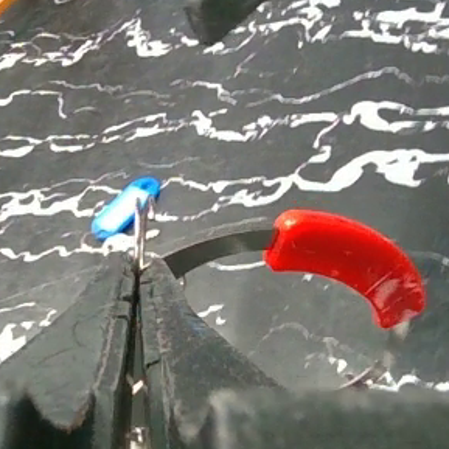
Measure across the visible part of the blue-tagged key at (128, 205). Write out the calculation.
True size ≈ 5.0 cm
Edges: (97, 237), (155, 179)
Size in pixels = √((155 − 97)² + (237 − 179)²) = 82 px
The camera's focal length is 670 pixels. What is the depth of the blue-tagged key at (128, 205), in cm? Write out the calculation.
Distance from the camera = focal length × true size ÷ size in pixels = 670 × 5.0 ÷ 82 = 40.9 cm
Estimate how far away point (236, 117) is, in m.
0.415
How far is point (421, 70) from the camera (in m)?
0.382
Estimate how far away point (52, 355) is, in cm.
8.7
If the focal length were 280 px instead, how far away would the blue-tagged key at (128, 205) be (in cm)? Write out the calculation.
Distance from the camera = focal length × true size ÷ size in pixels = 280 × 5.0 ÷ 82 = 17.1 cm
